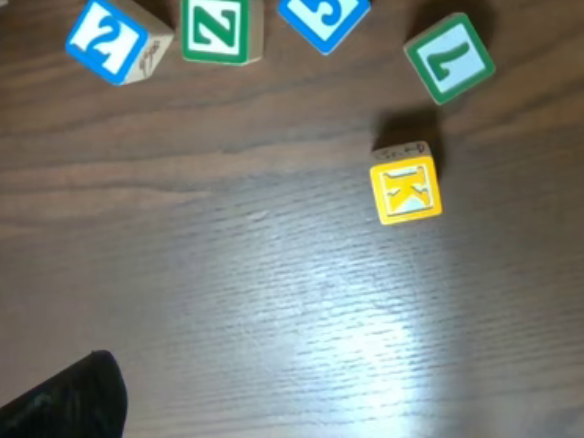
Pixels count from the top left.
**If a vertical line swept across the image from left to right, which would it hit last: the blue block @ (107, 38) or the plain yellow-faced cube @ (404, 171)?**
The plain yellow-faced cube.

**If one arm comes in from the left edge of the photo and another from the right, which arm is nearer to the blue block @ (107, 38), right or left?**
Left.

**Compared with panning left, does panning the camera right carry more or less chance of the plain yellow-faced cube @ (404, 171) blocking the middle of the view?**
More.

